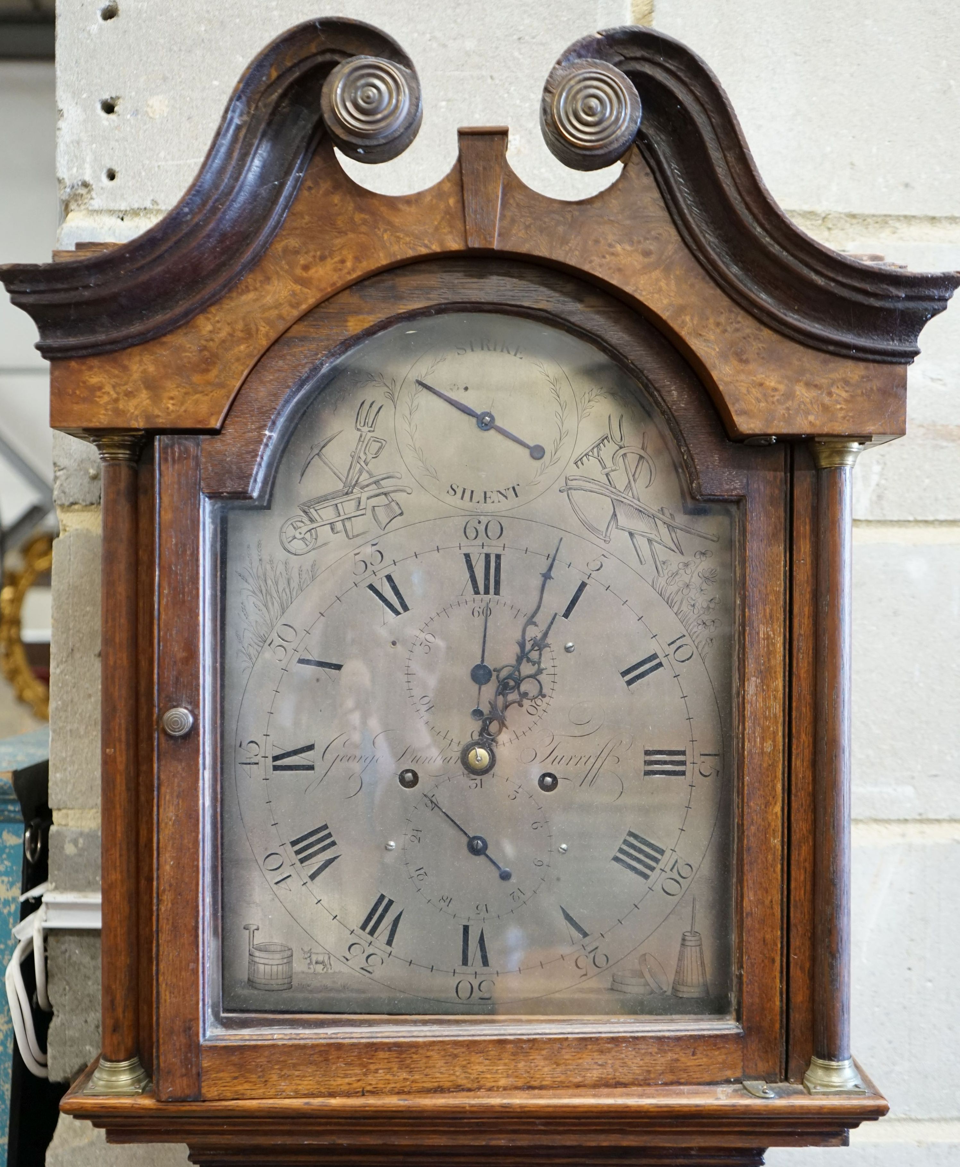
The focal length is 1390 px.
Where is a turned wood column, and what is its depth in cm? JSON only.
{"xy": [119, 763], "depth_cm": 79.9}
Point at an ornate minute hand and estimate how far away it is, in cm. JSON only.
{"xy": [525, 657], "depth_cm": 81.9}
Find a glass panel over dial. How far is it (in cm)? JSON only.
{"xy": [476, 692], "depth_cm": 81.9}
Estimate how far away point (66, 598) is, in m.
0.995
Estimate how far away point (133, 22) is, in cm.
99.7
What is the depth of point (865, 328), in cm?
79.3
